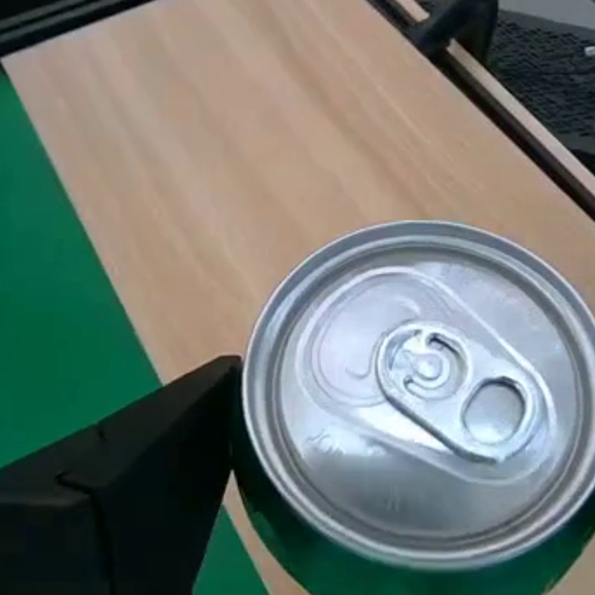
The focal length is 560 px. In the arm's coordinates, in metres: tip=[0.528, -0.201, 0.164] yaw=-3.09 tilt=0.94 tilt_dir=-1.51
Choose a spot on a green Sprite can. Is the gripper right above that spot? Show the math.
Green Sprite can: pixel (431, 387)
Spot straight below the gripper: (420, 378)
Gap right in the picture ≈ 0.000 m
Gap up in the picture ≈ -0.011 m
Picture right, in the arm's axes = (cos(yaw), sin(yaw)) = (cos(-3.09), sin(-3.09)) = (-0.999, -0.052)
Picture up, in the arm's axes = (-sin(yaw), cos(yaw)) = (0.052, -0.999)
Move = gap right · picture right + gap up · picture up = 0.000 · (-0.999, -0.052) + (-0.011) · (0.052, -0.999) = (-0.001, 0.011) m
New position = tip + move = (0.528, -0.201) + (-0.001, 0.011) = (0.527, -0.190) m
Distance to move = √((-0.001)² + 0.011²) = 0.011 m
Lined up (within 0.02 m)? 0.011 < 0.02, so yes
